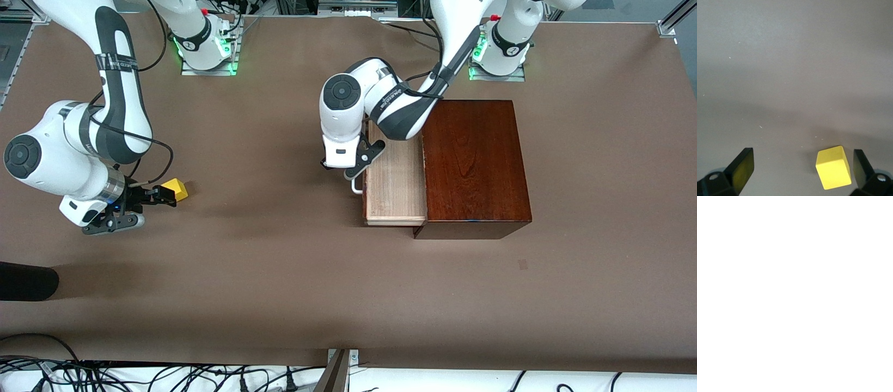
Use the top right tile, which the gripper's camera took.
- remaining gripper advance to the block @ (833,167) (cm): 10.8
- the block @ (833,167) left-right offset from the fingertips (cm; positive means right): 4.1
